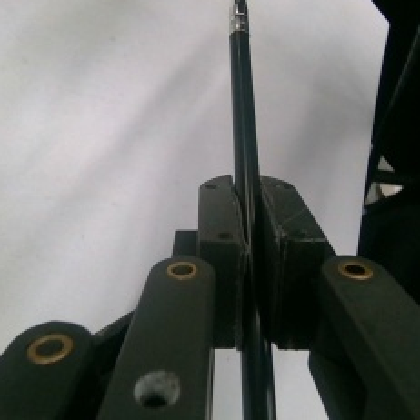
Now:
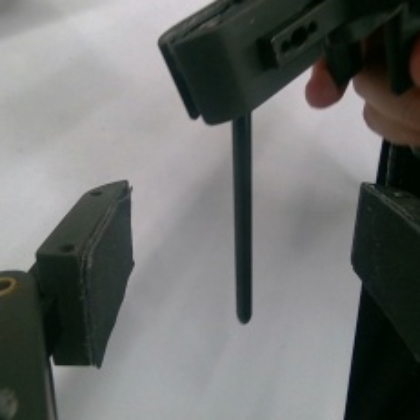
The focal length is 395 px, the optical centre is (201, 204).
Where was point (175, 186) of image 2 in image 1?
[191, 107]
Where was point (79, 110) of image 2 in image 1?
[83, 13]
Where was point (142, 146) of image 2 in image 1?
[155, 60]
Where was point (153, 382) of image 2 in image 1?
hidden
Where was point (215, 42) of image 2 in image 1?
moved
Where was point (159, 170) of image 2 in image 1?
[173, 88]
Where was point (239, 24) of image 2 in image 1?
moved
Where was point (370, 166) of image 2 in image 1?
[371, 91]
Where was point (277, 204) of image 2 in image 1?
[288, 129]
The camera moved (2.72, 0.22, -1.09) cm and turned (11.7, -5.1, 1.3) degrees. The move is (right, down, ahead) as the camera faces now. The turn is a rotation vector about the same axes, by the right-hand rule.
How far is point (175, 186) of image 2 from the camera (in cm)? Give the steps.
Same point in image 1: (191, 107)
Lens distortion: small
Corrected for the turn = (191, 107) rotated by (-11.7, 5.1, -1.3) degrees = (225, 189)
Shift in x = 225 − 175 = 50 px
Pixels from centre = 225 − 201 = 24 px
Depth = (focal length × move right − pixels from centre × move ahead) / shift = (395 × 2.72 − 24 × (-1.09)) / 50 = (1074.4 − (-26.16)) / 50 = 1100.56 / 50 = 22.0 cm
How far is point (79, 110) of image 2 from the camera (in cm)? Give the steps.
Same point in image 1: (83, 13)
Lens distortion: small
Corrected for the turn = (83, 13) rotated by (-11.7, 5.1, -1.3) degrees = (124, 110)
Shift in x = 124 − 79 = 45 px
Pixels from centre = 124 − 201 = -77 px
Depth = (focal length × move right − pixels from centre × move ahead) / shift = (395 × 2.72 − (-77) × (-1.09)) / 45 = (1074.4 − 83.93) / 45 = 990.47 / 45 = 22.0 cm
